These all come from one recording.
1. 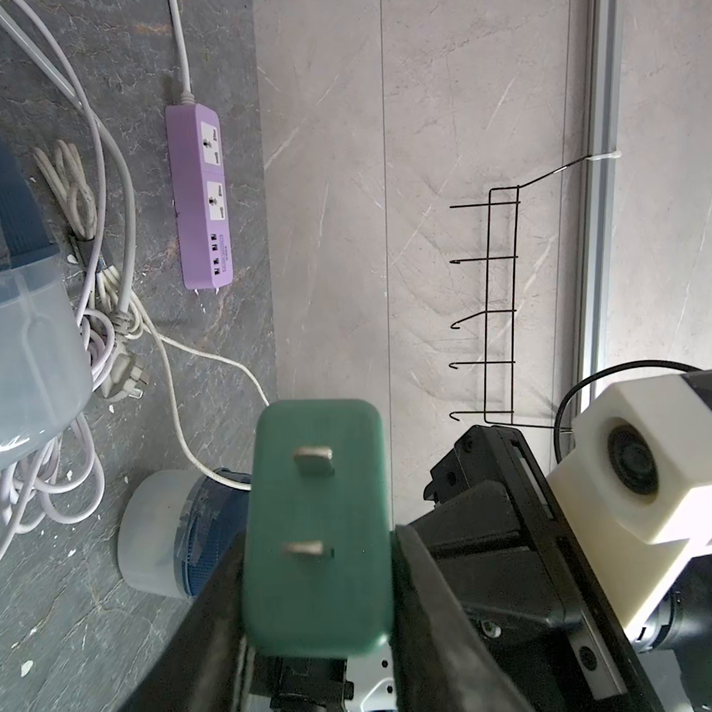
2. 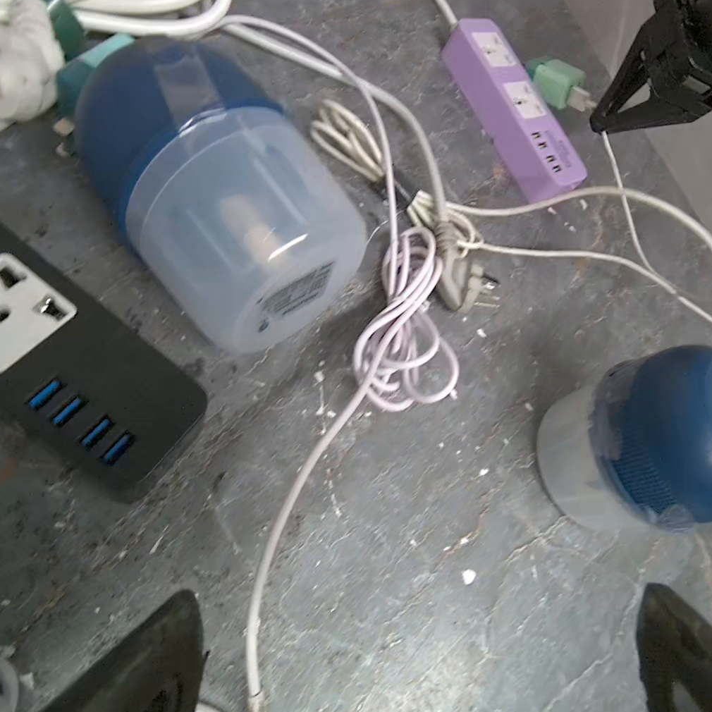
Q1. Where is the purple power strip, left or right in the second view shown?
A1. Right

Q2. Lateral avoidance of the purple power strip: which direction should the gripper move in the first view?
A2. Right

